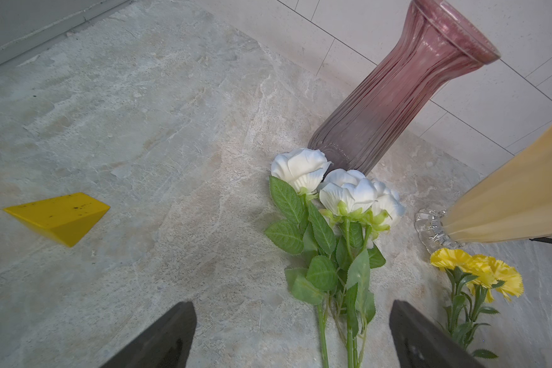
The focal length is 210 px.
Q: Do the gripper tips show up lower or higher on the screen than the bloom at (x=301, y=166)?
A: lower
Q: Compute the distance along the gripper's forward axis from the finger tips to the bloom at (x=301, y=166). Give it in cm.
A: 17.0 centimetres
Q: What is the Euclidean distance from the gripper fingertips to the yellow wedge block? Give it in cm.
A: 18.5 centimetres
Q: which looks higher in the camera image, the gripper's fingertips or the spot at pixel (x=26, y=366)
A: the gripper's fingertips
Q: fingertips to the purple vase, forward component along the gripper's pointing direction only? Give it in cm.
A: 16.1 centimetres
